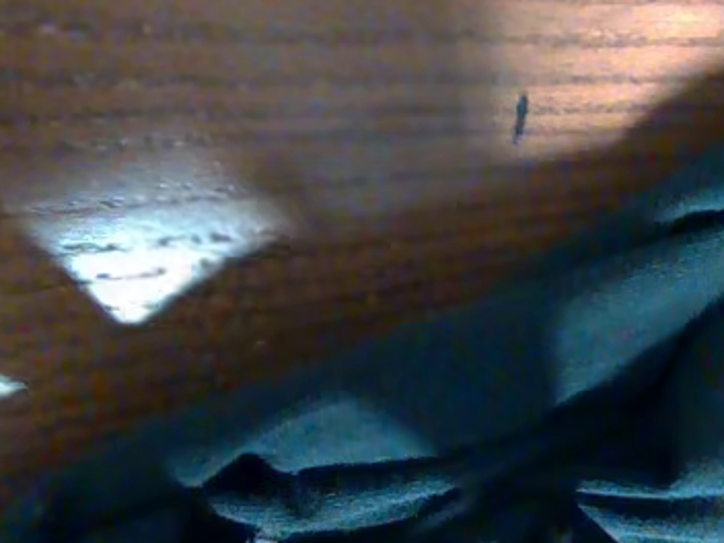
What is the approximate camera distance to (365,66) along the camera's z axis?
2.76 inches

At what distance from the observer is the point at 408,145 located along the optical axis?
0.253 ft

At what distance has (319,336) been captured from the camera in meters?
0.09

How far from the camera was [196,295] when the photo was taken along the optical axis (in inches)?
2.96

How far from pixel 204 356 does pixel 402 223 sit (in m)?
0.03

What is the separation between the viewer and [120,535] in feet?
0.26

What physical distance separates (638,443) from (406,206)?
0.06m

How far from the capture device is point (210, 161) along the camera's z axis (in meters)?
0.07

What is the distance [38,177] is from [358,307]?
0.04m

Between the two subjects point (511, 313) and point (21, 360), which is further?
point (511, 313)

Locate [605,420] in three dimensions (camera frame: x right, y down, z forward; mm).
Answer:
(39, 24, 104)

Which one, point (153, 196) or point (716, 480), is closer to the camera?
point (153, 196)

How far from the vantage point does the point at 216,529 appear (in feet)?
0.27

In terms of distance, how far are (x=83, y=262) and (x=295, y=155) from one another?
0.079ft

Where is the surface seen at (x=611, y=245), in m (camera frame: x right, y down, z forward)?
(0.037, -0.004, 0.097)

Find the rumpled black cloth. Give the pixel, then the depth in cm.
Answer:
(718, 381), 10.1 cm

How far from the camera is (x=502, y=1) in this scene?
0.07m

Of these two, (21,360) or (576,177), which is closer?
(21,360)
